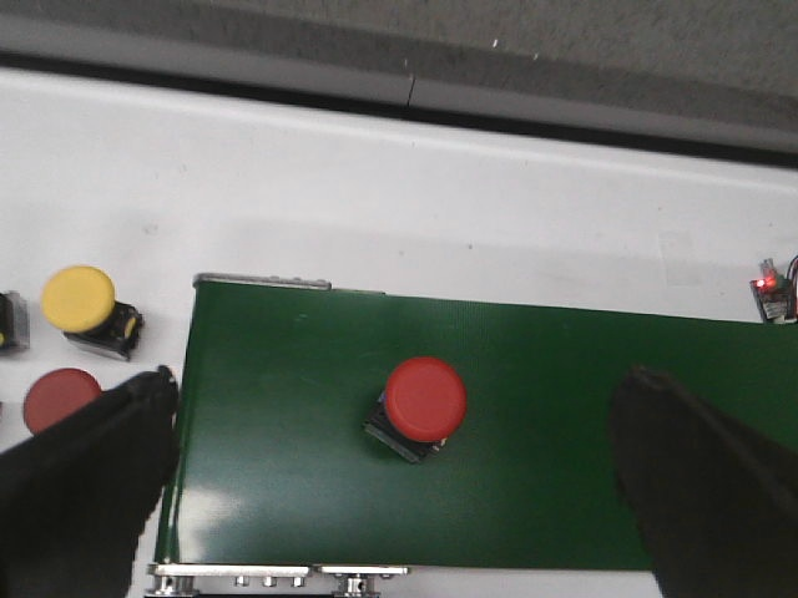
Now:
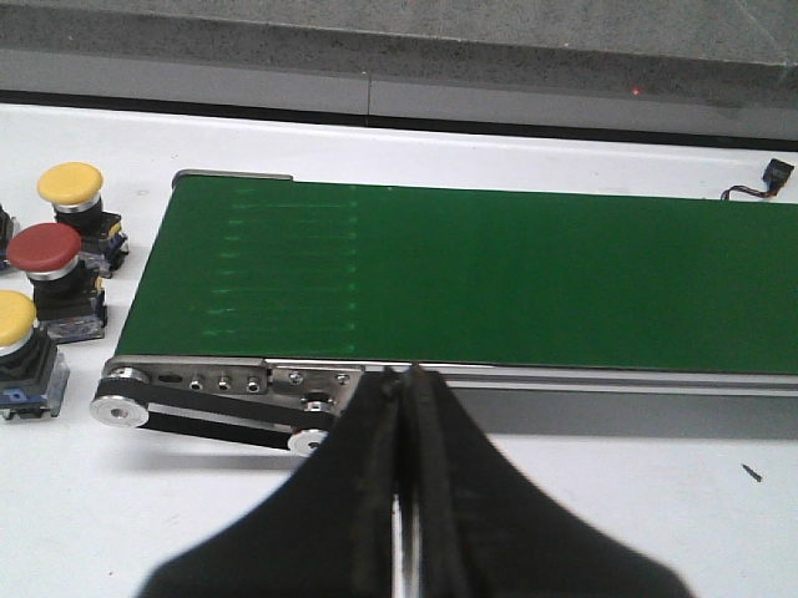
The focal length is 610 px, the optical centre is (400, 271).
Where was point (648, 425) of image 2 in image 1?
hidden
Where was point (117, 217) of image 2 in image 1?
[132, 309]
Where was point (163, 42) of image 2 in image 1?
[161, 26]
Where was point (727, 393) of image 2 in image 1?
hidden
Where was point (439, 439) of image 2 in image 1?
on the gripper
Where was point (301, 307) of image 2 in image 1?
[347, 488]
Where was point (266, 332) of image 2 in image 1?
[311, 525]
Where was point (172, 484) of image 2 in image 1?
out of view
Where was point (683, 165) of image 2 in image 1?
[755, 195]
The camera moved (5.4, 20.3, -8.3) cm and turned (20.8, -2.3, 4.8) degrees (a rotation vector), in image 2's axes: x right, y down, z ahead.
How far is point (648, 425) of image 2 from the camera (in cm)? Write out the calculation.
Match in image 1: hidden, so can't triangulate
Depth by eye ≈ 39.4 cm
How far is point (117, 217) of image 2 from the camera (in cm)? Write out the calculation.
Match in image 1: (132, 309)
Lens distortion: small
With the camera's turn undone = (132, 309) rotated by (-20.8, 2.3, -4.8) degrees = (150, 569)
Parallax in y = 569 − 217 = 352 px
Pixels from centre = 569 − 271 = 298 px
Depth = (focal length × move down − pixels from centre × move ahead) / parallax = (610 × 20.3 − 298 × (-8.3)) / 352 = (12383 − (-2473.4)) / 352 = 14856.4 / 352 = 42.2 cm
